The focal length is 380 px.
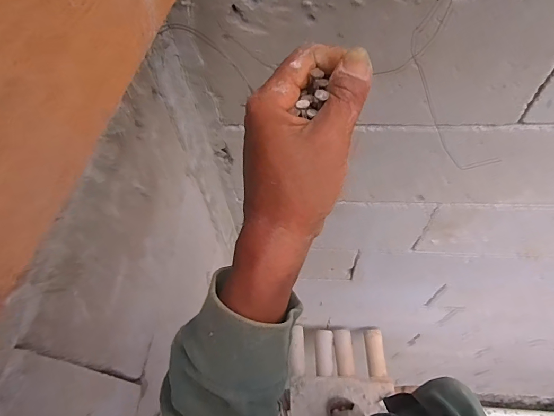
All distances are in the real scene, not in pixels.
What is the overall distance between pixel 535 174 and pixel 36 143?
682 mm

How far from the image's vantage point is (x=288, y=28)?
15.78 inches

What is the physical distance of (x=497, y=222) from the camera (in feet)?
2.362

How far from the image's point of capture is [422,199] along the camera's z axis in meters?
0.673

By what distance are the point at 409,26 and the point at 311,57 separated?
0.232 meters

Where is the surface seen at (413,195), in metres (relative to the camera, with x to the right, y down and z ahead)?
(0.241, -0.022, 0.666)

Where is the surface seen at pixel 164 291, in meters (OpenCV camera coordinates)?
(-0.126, 0.094, 0.424)

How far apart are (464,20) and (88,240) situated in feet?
1.328

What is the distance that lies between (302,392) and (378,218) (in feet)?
2.897

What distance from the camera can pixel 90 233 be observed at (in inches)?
10.88

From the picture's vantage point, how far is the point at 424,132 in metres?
0.528

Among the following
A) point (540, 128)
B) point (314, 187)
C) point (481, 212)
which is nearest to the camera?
point (314, 187)

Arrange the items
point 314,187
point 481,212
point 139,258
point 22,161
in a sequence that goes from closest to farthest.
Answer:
point 22,161 → point 314,187 → point 139,258 → point 481,212

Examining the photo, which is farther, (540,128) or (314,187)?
(540,128)

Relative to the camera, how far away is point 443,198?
66.5cm

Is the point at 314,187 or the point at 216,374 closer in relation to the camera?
the point at 314,187

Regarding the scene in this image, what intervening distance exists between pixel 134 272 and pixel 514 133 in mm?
511

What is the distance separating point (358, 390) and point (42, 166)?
4.651ft

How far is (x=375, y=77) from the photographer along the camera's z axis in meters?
0.446

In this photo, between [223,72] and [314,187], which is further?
[223,72]

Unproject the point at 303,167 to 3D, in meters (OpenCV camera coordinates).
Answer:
(0.014, -0.021, 0.197)

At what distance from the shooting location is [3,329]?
0.649ft

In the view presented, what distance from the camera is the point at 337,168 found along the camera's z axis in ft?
0.657
